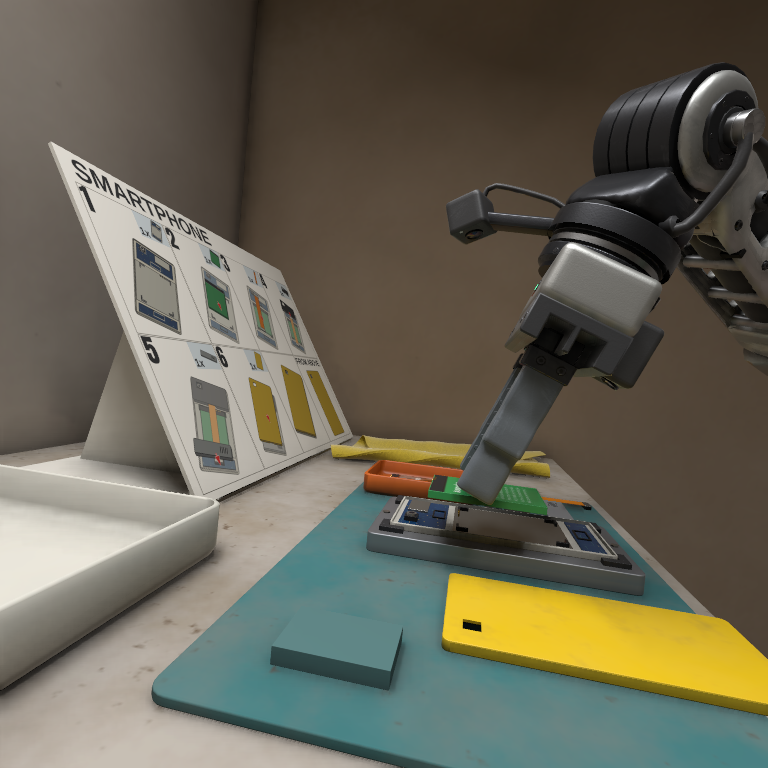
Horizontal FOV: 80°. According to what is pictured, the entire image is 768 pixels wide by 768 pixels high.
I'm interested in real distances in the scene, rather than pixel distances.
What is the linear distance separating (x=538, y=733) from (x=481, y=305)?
66.7 cm

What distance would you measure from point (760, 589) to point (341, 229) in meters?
0.865

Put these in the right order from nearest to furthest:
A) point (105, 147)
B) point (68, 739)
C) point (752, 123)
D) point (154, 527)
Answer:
point (68, 739) → point (752, 123) → point (154, 527) → point (105, 147)

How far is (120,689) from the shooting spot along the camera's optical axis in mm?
153

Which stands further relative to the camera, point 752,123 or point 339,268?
point 339,268

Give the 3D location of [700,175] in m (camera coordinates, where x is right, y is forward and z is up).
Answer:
(0.158, 0.229, 0.104)

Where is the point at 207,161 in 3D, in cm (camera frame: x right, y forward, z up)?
(-27.9, 72.5, 35.1)

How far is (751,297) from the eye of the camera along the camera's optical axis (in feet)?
0.992

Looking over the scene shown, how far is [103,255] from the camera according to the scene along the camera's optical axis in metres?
0.350

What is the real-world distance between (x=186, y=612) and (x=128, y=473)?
0.249 m

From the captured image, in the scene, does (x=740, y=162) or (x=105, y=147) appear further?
(x=105, y=147)

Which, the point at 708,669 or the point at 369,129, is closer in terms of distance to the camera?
the point at 708,669

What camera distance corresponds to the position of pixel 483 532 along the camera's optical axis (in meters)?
0.290

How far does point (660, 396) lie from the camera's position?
0.708 m

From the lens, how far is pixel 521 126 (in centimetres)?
74.3

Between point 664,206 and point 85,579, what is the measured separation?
0.302 metres

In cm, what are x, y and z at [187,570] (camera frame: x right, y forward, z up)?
(-10.3, 24.2, -9.8)

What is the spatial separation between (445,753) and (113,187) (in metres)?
0.466

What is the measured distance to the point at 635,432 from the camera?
715mm

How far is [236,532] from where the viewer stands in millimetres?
301

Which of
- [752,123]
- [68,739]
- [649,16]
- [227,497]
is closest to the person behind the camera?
[68,739]

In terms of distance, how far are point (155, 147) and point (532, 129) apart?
1.858 ft

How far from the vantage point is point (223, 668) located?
16.2 cm
